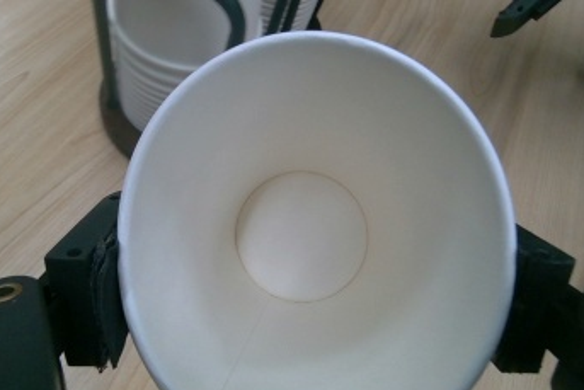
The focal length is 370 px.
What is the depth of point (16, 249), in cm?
19.5
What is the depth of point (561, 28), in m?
0.406
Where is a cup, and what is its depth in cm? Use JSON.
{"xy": [312, 230], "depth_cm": 12.3}
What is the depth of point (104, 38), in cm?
17.9
